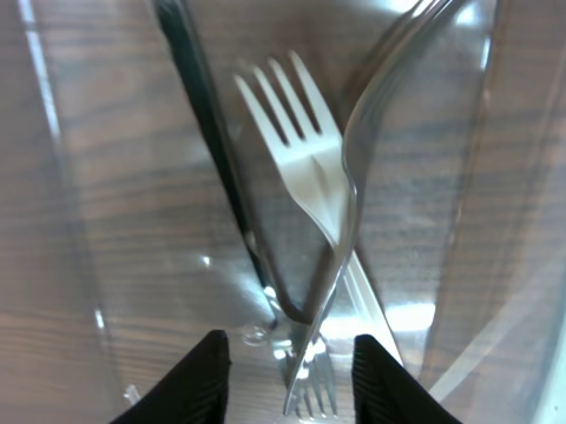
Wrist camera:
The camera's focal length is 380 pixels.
Query: Any idea how far the surface at x=288, y=143 is from the surface at x=244, y=59 (millimeters)? Return JSON.
Result: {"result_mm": 33}
Query: Between the surface at x=67, y=351 and the surface at x=551, y=72, which is at greater depth? Return JSON.
Result: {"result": "surface at x=67, y=351"}
Query: Depth-wise, which is further back, the surface at x=244, y=59 or the surface at x=144, y=329? Return JSON.
Result: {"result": "surface at x=144, y=329"}
Query: Give the depth of the surface at x=288, y=143 relative to the camera. [millimeters] Return JSON.
Result: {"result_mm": 145}
Query: depth check: the surface at x=342, y=166 vs the surface at x=195, y=312, which is farther
Return JSON.
Result: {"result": "surface at x=195, y=312"}
Query: How distant is the surface at x=67, y=351 from the surface at x=144, y=329 (millimeters)? Return JSON.
Result: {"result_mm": 52}
Query: The surface at x=195, y=312 from the surface at x=342, y=166, distance (millimeters)? Return JSON.
Result: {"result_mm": 101}
